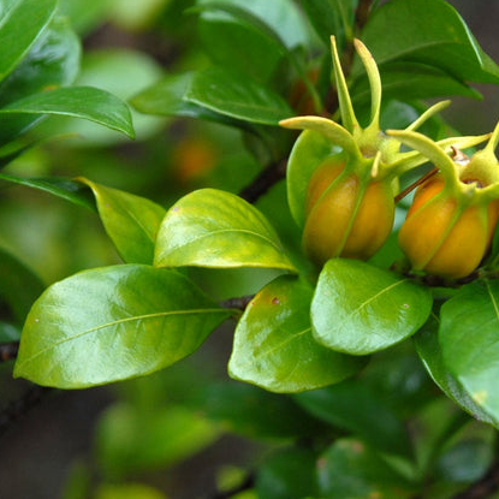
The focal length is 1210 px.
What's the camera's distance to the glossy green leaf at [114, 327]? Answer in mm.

~230 millimetres

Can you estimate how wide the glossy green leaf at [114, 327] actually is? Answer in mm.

~22 millimetres

